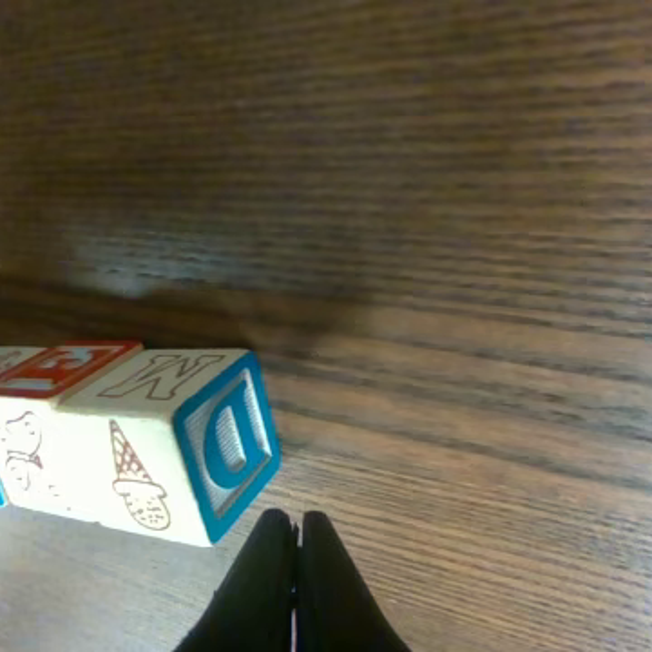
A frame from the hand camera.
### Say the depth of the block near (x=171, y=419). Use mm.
103 millimeters.

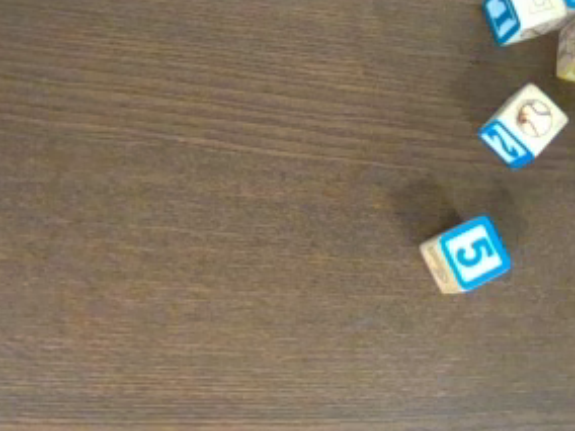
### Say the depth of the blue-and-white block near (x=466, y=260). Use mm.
331 millimeters.

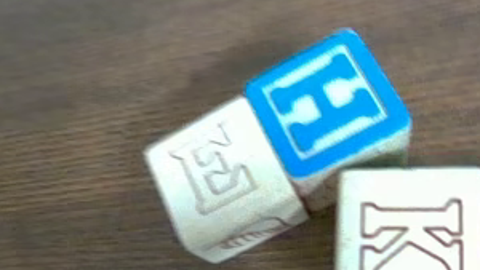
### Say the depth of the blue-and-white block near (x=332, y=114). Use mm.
125 millimeters.

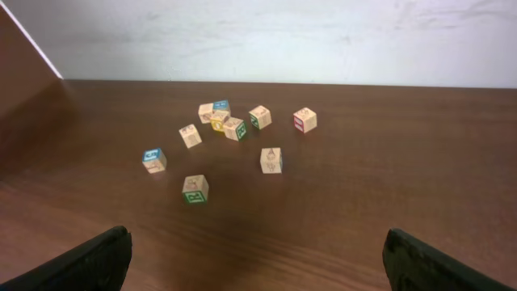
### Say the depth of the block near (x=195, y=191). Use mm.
392 millimeters.

